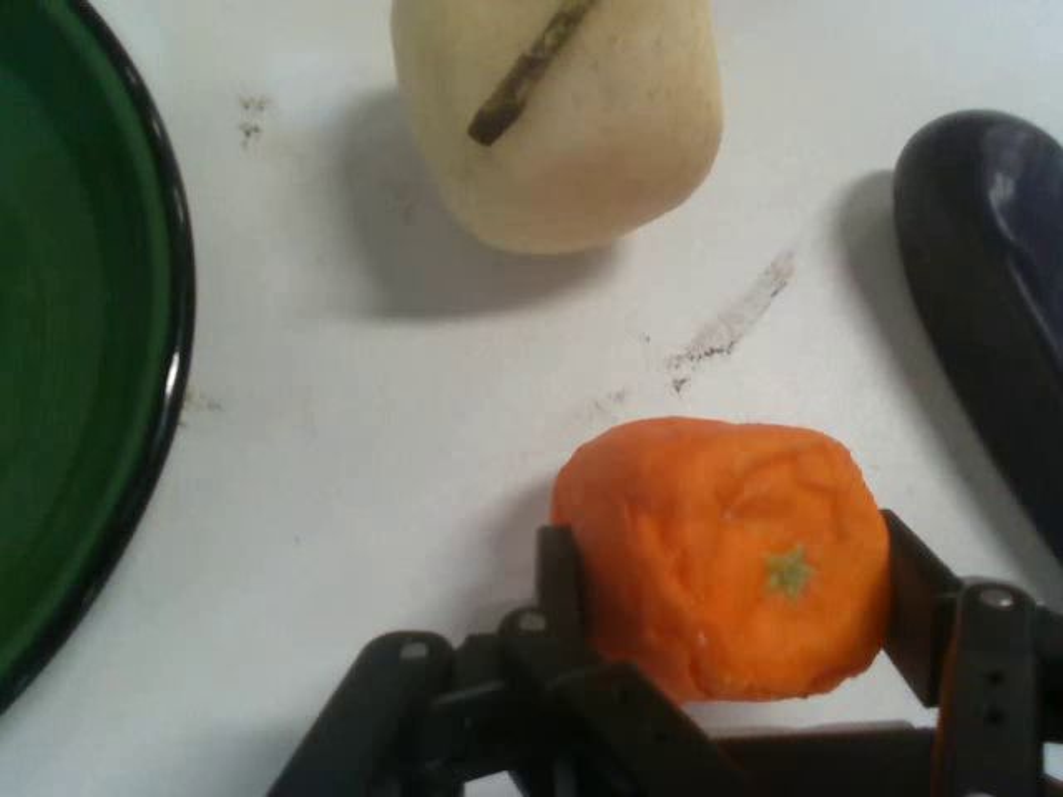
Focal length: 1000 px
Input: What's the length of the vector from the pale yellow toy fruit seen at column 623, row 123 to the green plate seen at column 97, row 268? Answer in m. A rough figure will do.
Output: 0.12
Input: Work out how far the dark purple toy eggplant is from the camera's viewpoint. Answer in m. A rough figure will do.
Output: 0.23
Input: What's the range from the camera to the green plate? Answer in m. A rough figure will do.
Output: 0.23
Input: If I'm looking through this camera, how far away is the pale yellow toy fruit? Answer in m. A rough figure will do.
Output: 0.19
